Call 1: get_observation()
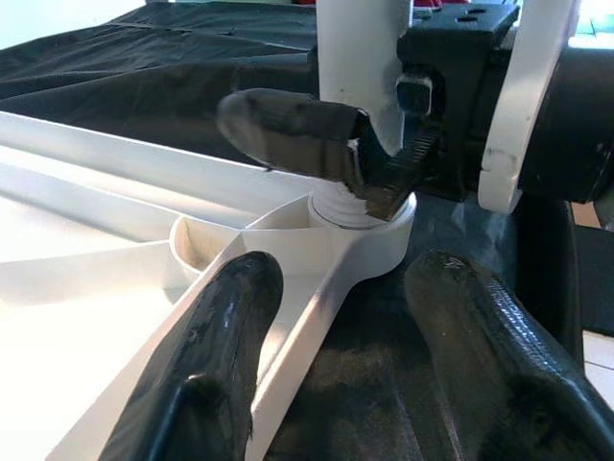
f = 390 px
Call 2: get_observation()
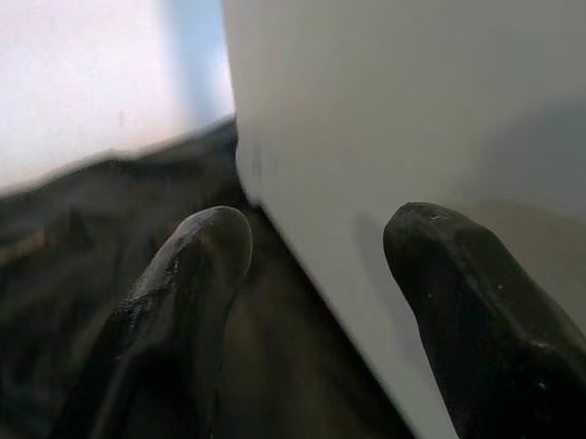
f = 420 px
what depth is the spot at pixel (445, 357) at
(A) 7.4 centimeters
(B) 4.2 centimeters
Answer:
A
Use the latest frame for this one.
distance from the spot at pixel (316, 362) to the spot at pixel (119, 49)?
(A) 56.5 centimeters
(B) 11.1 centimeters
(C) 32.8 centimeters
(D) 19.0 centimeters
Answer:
C
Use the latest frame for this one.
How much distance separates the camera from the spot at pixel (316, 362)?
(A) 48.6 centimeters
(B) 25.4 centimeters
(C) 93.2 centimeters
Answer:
B
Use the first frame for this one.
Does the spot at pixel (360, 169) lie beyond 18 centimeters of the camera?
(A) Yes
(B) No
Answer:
B
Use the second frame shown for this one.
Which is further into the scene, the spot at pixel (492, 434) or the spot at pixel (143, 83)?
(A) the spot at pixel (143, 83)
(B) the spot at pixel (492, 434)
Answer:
A
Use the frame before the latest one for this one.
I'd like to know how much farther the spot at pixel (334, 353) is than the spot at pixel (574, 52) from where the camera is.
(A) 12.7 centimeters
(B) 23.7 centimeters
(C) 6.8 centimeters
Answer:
C
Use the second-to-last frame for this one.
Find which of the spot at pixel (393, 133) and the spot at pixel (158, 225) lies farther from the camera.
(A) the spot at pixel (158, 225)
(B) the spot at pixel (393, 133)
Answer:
A
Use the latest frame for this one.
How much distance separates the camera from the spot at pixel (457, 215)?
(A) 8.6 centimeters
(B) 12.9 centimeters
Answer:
A
